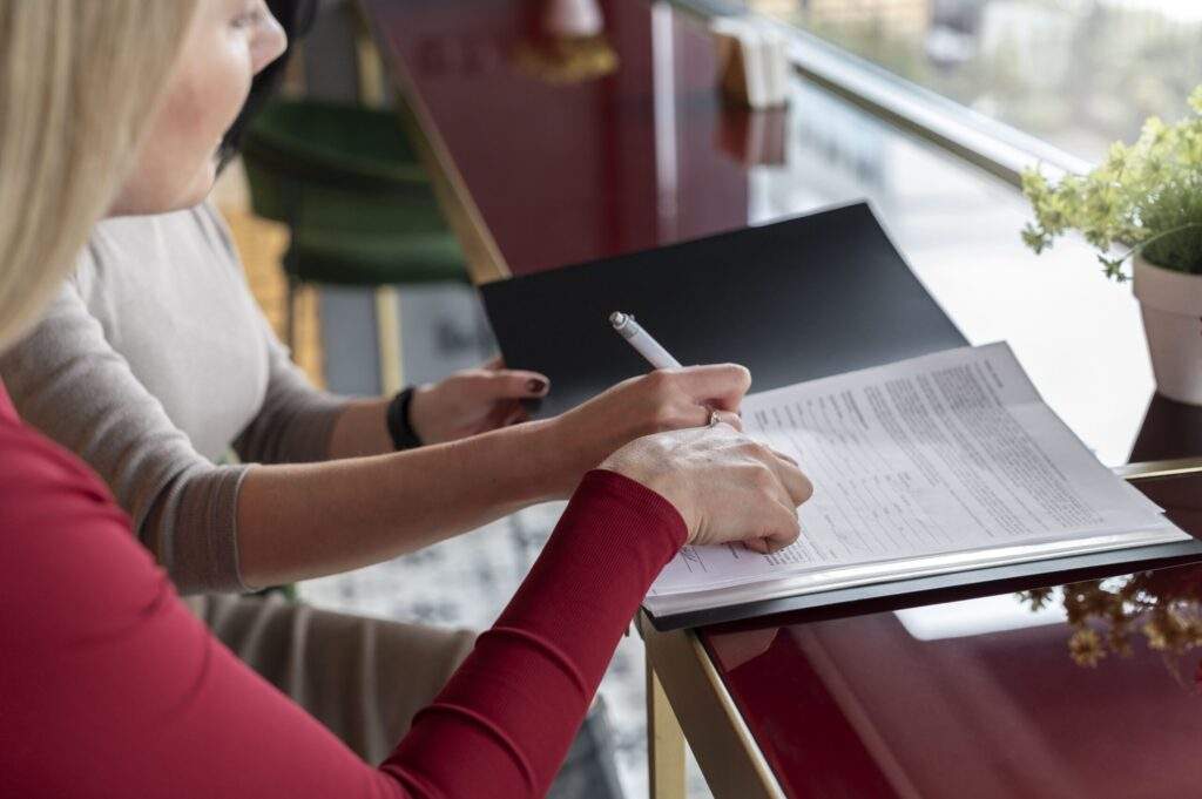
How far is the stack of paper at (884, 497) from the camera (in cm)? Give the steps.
Edges: (644, 606), (1178, 527)
True size ≈ 33.0 cm
Size in the image = sqrt((1178 - 644)^2 + (606 - 527)^2) = 540 px
Focal length ≈ 1350 px
Distance = focal length * true size / size in the image = 1350 * 33.0 / 540 = 82.5 cm
